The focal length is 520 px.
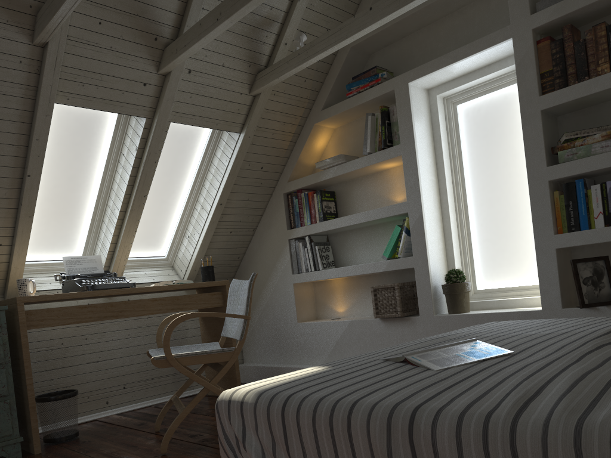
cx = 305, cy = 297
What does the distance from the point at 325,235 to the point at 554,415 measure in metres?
3.08

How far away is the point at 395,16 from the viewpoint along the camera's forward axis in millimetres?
2404

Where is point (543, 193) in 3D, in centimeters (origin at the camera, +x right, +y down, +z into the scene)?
(113, -49, 248)

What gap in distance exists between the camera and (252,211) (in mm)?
3854

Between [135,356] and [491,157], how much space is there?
2633 millimetres

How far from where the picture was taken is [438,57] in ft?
9.23

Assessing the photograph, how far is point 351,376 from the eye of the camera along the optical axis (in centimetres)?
123

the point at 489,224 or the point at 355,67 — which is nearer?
the point at 489,224

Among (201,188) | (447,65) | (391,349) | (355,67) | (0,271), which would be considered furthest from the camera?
(201,188)

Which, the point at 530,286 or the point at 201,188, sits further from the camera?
the point at 201,188

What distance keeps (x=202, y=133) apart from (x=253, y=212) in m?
0.68

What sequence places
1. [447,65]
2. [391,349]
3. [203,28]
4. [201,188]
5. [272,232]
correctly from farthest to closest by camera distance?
[272,232], [201,188], [447,65], [203,28], [391,349]

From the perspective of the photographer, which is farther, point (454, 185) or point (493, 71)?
point (454, 185)

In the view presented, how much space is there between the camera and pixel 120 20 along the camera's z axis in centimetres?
243

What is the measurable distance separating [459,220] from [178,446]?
201 cm

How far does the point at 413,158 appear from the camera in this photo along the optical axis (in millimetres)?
2979

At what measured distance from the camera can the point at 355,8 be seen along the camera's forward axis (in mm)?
3148

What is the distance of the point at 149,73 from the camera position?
269 cm

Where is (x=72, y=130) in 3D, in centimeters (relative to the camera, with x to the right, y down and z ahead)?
(-130, -93, 293)

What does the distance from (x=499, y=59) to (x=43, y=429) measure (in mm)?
3138

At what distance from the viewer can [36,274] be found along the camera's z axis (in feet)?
10.9

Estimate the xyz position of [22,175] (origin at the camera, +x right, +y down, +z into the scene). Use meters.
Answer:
(-1.44, -0.62, 2.67)

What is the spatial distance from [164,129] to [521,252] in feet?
6.92
